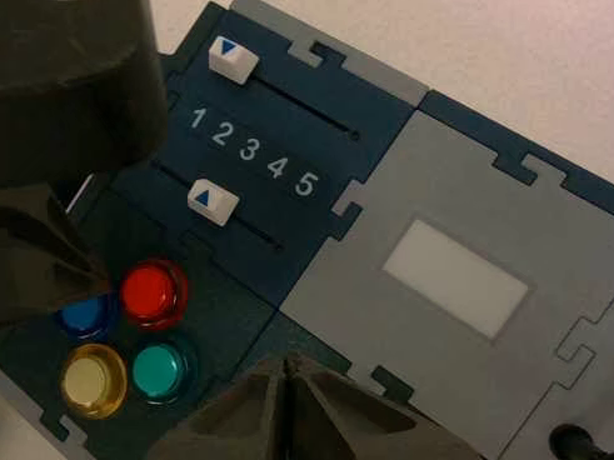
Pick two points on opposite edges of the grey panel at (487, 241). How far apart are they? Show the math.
Physical span ≈ 9.6 cm
Endpoints: (405, 380), (536, 160)
Apparent span = √((536 - 405)² + (380 - 160)²) = 256 px
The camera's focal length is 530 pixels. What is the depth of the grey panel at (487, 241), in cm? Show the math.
Distance = focal length × physical span / apparent span = 530 × 9.6 / 256 = 19.9 cm
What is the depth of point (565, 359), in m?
0.188
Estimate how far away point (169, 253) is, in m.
0.233
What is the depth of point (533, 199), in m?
0.197
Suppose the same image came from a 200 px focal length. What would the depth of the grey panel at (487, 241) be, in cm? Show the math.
Distance = focal length × physical span / apparent span = 200 × 9.6 / 256 = 7.5 cm
